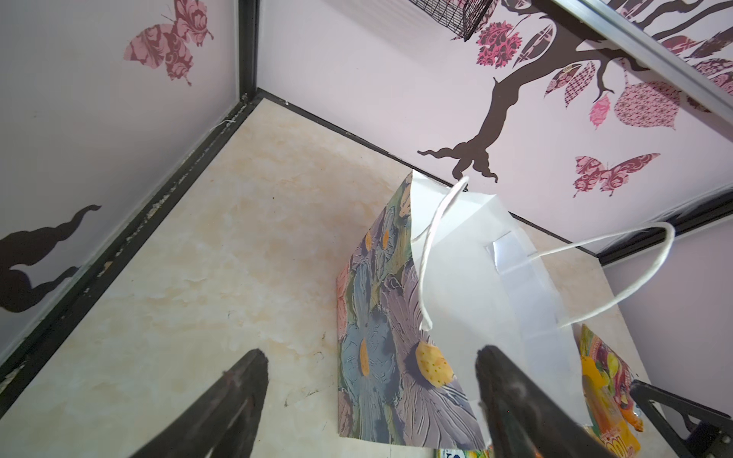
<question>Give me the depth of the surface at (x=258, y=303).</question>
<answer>38.8 cm</answer>
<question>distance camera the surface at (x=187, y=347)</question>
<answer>33.0 cm</answer>
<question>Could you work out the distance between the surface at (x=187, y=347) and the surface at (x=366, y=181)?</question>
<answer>43.0 cm</answer>
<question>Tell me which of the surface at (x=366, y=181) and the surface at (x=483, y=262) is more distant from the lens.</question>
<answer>the surface at (x=366, y=181)</answer>
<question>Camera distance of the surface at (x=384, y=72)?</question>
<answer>58.0 cm</answer>
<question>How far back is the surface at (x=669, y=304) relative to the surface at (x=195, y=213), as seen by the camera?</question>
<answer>26.7 cm</answer>
